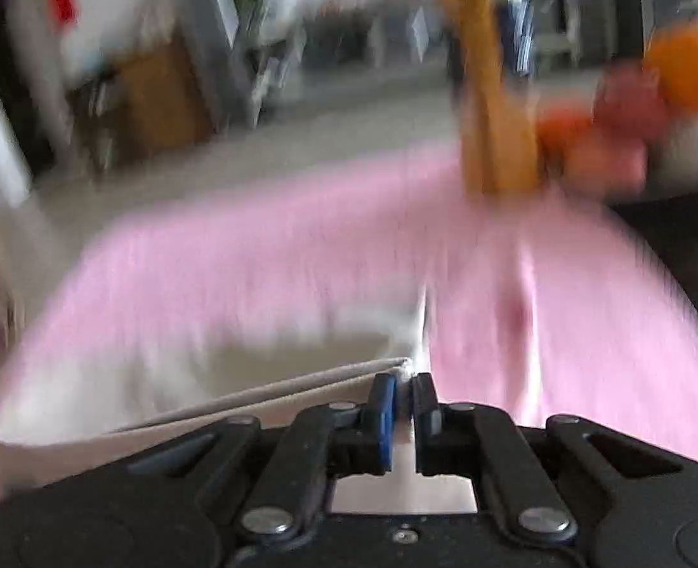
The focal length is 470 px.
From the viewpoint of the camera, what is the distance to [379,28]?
2.00 m

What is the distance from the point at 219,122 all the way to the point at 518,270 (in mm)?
2300

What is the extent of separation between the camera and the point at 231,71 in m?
2.18

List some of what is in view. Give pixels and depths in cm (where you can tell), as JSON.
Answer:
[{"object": "cream garment", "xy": [245, 379]}, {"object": "pink sheet", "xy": [271, 248], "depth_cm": 54.1}]

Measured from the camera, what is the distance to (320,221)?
559 mm

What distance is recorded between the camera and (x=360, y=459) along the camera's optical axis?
3.70 inches

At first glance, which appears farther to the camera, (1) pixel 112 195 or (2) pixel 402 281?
(1) pixel 112 195

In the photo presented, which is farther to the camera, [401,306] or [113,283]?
[113,283]

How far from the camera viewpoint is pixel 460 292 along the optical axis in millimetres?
398

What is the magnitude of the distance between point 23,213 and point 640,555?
3.50 meters

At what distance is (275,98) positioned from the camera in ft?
7.71

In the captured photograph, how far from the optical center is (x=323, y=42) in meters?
2.16

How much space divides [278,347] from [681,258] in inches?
14.59

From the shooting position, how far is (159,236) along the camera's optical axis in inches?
25.73

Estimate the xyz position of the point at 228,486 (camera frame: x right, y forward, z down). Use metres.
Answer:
(-0.021, 0.074, 0.034)

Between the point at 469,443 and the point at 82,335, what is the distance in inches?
21.37

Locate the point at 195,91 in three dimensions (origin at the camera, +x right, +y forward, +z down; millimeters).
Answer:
(-808, 2206, -967)

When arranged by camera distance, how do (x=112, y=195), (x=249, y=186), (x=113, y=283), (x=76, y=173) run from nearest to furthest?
(x=113, y=283)
(x=249, y=186)
(x=112, y=195)
(x=76, y=173)
